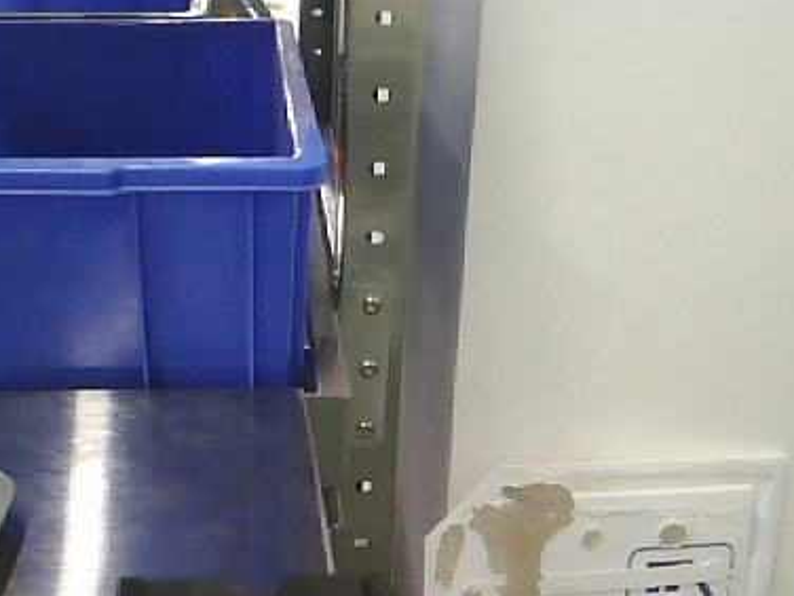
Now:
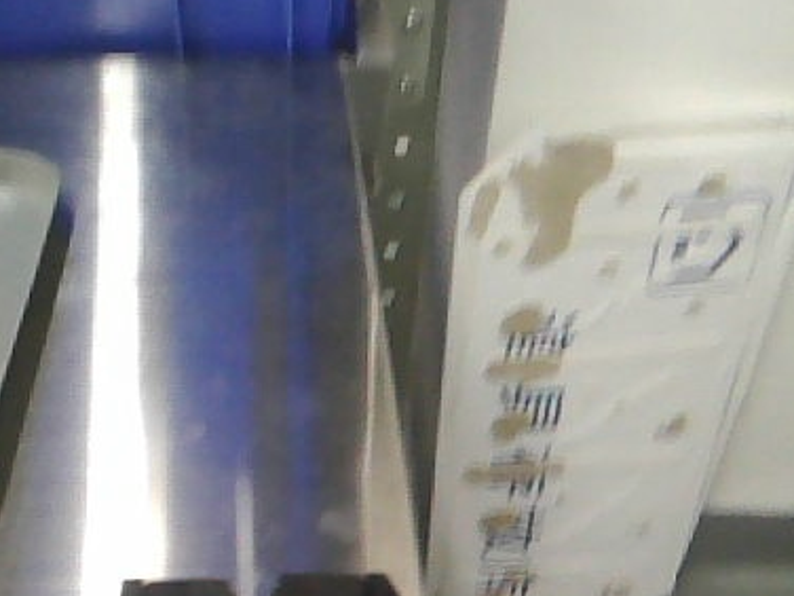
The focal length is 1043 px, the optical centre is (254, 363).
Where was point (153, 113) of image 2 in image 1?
[116, 434]
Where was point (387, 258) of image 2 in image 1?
out of view
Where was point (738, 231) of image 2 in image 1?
[706, 583]
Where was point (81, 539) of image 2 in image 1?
out of view
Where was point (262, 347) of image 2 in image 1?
out of view
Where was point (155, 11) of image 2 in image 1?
[123, 348]
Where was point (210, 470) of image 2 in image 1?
out of view
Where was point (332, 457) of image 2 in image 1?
out of view
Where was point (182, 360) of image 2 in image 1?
out of view
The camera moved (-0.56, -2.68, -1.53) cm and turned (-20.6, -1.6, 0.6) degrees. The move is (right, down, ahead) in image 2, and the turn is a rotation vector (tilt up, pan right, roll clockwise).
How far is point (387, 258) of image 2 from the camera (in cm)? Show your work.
Match in image 1: out of view, so can't triangulate
Depth by eye: about 82.9 cm
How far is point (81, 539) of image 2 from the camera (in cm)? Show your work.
Match in image 1: out of view, so can't triangulate
Depth by eye: about 33.5 cm
